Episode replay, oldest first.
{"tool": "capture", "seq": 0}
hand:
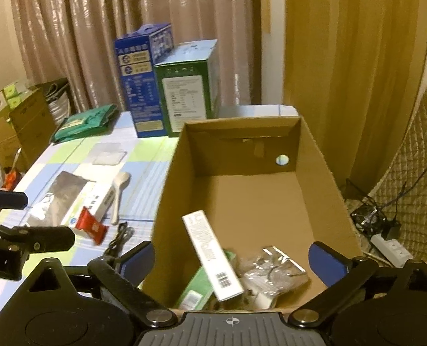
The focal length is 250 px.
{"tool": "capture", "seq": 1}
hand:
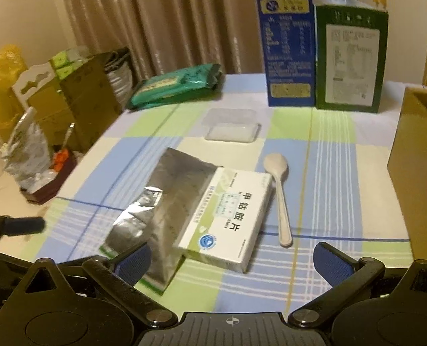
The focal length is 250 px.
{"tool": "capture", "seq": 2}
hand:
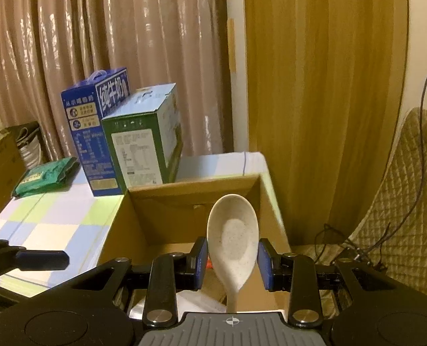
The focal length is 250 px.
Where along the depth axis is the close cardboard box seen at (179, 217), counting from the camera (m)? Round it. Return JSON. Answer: {"estimate_m": 0.41}
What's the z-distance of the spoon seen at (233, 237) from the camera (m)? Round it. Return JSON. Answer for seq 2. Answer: {"estimate_m": 0.14}
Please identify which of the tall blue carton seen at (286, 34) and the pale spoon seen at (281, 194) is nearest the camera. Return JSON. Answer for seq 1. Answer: {"estimate": "pale spoon"}
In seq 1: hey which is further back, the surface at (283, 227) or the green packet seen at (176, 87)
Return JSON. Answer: {"estimate": "green packet seen at (176, 87)"}
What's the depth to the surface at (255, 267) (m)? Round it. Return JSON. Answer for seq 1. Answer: {"estimate_m": 0.24}
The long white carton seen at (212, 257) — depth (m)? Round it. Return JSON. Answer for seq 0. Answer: {"estimate_m": 0.26}
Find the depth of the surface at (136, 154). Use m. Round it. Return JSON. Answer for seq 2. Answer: {"estimate_m": 0.52}
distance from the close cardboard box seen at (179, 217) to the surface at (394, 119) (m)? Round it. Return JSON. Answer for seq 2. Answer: {"estimate_m": 0.72}
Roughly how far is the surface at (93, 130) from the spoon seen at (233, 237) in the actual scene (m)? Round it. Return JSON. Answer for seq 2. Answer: {"estimate_m": 0.47}
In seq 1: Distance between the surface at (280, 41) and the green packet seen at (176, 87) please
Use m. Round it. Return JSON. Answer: {"estimate_m": 0.25}
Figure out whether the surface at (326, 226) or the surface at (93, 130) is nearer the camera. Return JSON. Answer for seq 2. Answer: {"estimate": "surface at (93, 130)"}
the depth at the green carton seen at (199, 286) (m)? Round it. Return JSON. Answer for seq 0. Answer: {"estimate_m": 0.27}
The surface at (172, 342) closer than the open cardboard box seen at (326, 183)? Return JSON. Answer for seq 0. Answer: {"estimate": true}
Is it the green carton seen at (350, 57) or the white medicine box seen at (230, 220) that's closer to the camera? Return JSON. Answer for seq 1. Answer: {"estimate": "white medicine box"}
